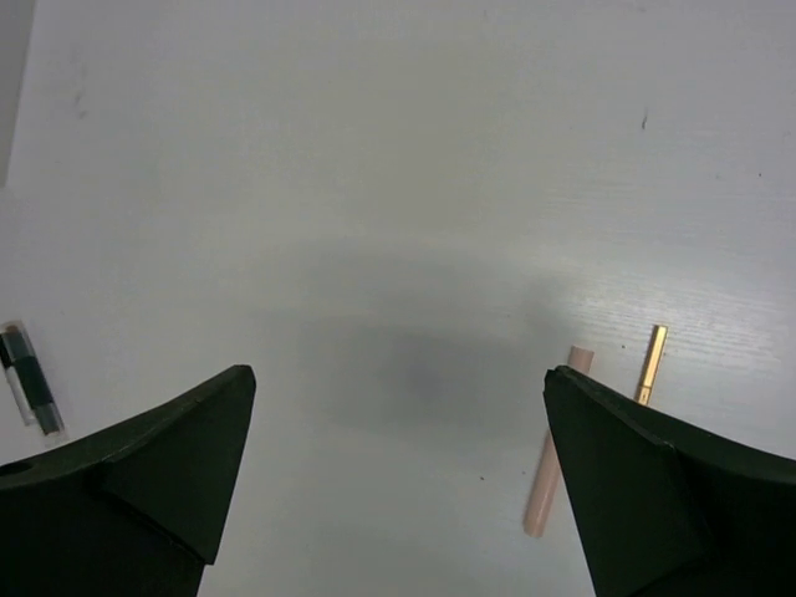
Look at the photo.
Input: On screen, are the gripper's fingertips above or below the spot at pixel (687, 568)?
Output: In the frame, the gripper's fingertips are above the spot at pixel (687, 568).
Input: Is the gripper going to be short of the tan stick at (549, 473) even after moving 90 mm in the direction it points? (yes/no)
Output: no
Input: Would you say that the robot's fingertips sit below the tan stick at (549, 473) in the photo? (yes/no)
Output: No.
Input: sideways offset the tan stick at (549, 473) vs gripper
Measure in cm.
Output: Something like 9.9 cm to the right.
